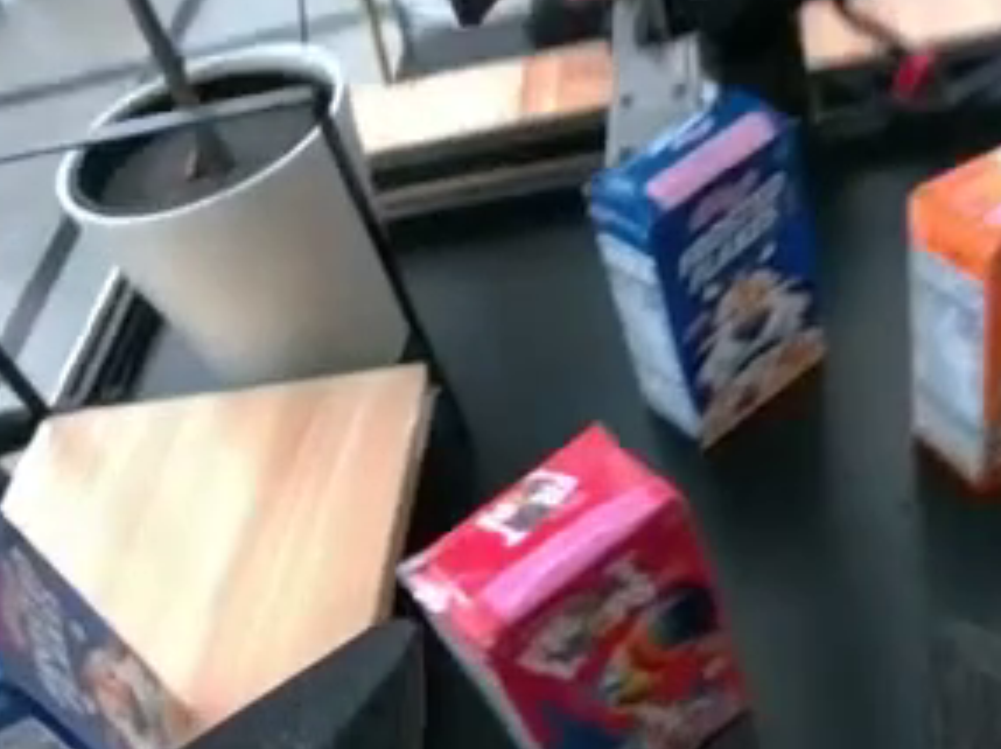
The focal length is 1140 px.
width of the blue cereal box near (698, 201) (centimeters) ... 8.1
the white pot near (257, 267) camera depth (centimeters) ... 47.6
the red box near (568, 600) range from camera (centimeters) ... 31.1
